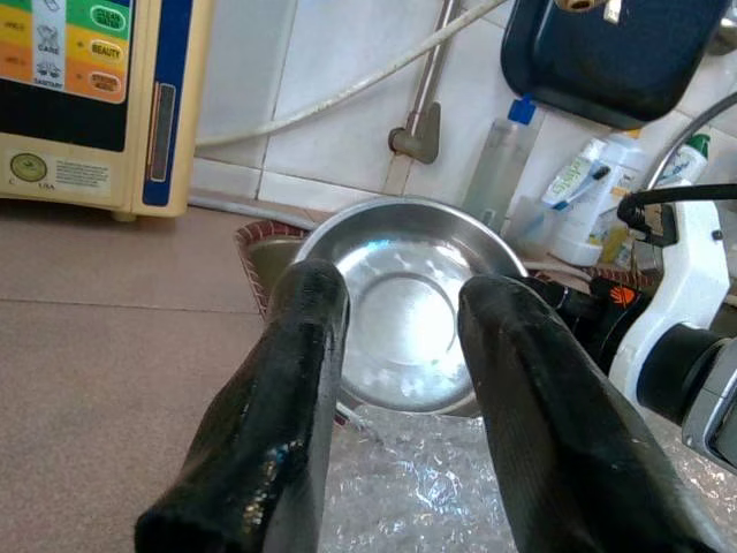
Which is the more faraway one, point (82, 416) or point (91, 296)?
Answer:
point (91, 296)
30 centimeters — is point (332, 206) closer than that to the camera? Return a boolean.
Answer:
False
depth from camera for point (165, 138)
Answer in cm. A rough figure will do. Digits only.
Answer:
34
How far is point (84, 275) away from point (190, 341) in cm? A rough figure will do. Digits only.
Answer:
9
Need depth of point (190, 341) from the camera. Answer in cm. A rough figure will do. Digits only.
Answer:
27
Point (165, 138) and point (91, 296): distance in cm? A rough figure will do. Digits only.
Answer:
13
